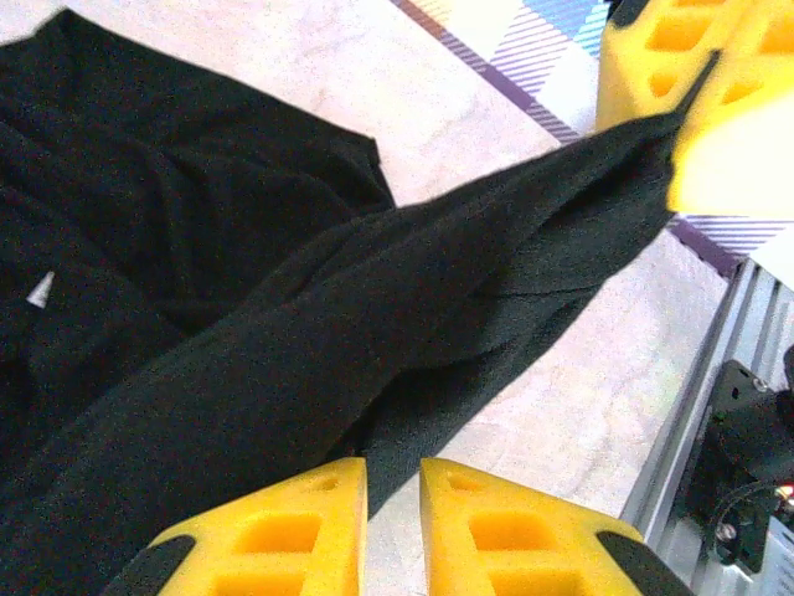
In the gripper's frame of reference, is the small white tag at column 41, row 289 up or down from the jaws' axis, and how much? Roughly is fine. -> 4 centimeters down
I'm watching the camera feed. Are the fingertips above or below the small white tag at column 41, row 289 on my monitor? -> below
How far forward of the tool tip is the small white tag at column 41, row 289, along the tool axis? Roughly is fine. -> approx. 17 centimeters
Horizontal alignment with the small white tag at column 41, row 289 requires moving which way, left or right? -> left
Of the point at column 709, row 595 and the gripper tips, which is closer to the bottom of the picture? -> the point at column 709, row 595
